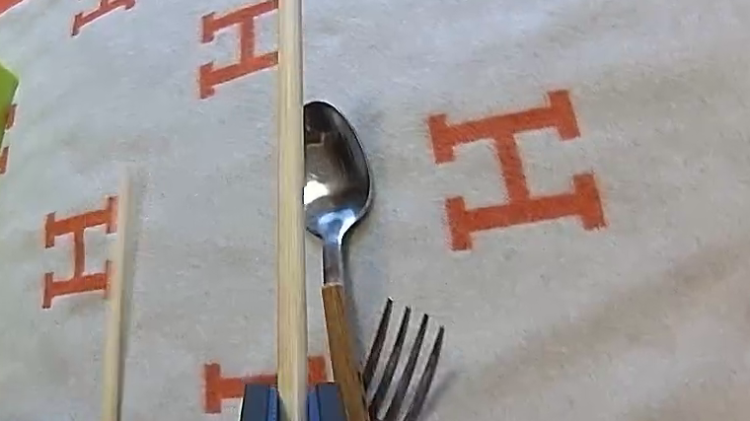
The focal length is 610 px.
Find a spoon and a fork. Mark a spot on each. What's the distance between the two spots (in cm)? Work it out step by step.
Spoon: at (338, 191), depth ~ 18.7 cm
Fork: at (394, 418), depth ~ 16.4 cm
Gap in the image plane ~ 6.7 cm
Depth gap = 18.7 - 16.4 = 2.3 cm
Total distance = sqrt(gap in the image plane**2 + depth gap**2) = sqrt(6.7**2 + 2.3**2) = 7.1 cm
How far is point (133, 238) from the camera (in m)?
0.23
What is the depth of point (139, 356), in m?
0.22
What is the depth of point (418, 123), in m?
0.19
